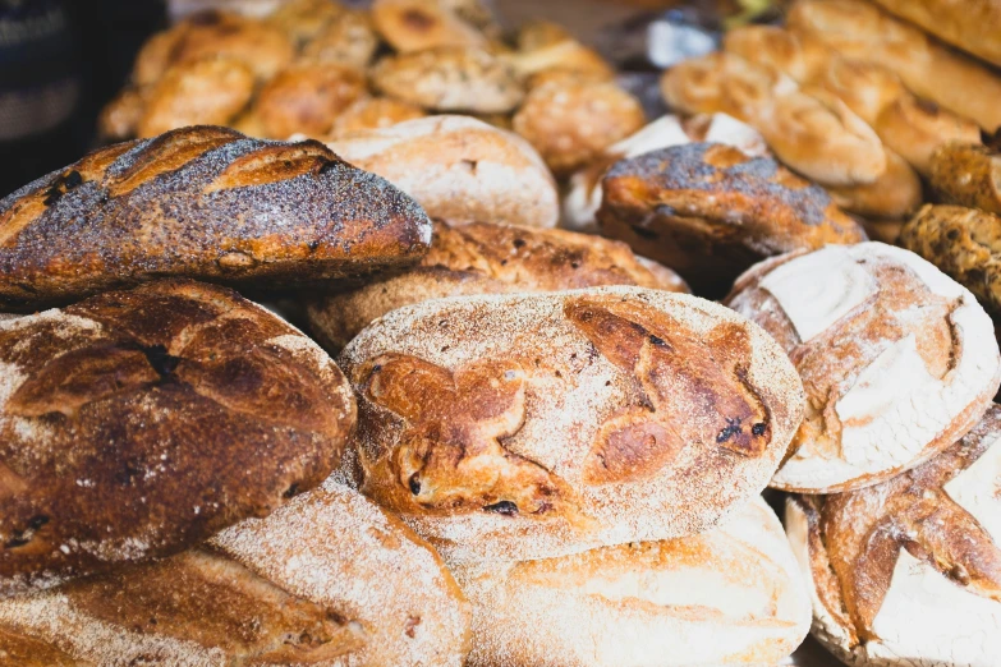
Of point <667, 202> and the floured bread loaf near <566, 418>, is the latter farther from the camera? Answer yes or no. no
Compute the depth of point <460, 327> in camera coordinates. Maybe 54.3 cm.
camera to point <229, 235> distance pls About 51.3 cm.
